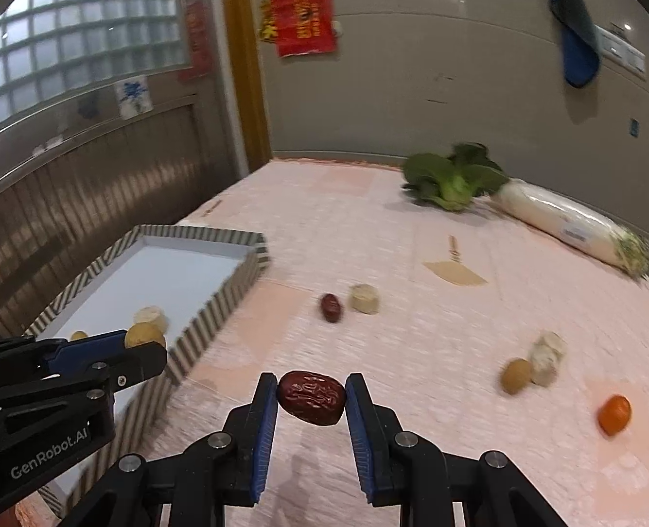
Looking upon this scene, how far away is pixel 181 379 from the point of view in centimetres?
21.0

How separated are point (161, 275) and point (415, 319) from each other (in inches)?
11.72

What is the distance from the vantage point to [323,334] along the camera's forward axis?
0.25 metres

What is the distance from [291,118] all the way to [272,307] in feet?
2.23

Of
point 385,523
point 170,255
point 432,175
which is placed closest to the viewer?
point 385,523

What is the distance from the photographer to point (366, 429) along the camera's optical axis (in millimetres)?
79

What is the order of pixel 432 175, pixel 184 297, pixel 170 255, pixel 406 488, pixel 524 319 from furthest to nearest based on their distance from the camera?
pixel 432 175
pixel 170 255
pixel 184 297
pixel 524 319
pixel 406 488

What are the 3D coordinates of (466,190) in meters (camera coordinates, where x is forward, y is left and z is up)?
(0.418, -0.219, 0.118)

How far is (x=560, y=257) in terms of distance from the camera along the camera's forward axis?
342 millimetres

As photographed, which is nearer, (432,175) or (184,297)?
(184,297)

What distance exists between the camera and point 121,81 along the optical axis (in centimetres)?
39.3

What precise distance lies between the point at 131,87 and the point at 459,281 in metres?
0.64

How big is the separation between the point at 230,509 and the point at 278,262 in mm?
260

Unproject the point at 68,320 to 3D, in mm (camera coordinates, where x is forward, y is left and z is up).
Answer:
(273, 325, -59)

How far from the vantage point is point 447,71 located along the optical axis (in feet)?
1.84

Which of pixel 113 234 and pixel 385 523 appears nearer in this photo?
pixel 385 523

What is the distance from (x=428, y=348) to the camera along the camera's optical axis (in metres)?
0.23

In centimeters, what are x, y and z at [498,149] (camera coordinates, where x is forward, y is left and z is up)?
(61.7, -43.1, 29.8)

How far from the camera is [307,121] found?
771 mm

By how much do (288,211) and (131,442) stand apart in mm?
374

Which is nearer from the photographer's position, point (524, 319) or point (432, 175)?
point (524, 319)

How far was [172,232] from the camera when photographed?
0.37 m

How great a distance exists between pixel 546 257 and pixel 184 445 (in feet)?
1.55
